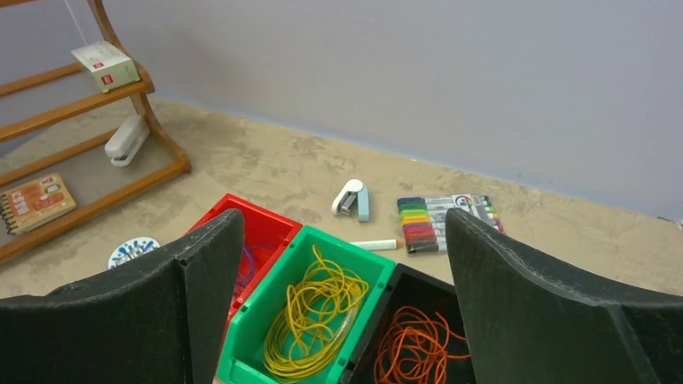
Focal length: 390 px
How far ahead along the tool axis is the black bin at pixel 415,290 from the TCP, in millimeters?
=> Around 86 mm forward.
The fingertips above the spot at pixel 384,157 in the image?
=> No.
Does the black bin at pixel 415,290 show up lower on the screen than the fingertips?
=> Yes.
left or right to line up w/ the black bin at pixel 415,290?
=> I'm going with right.
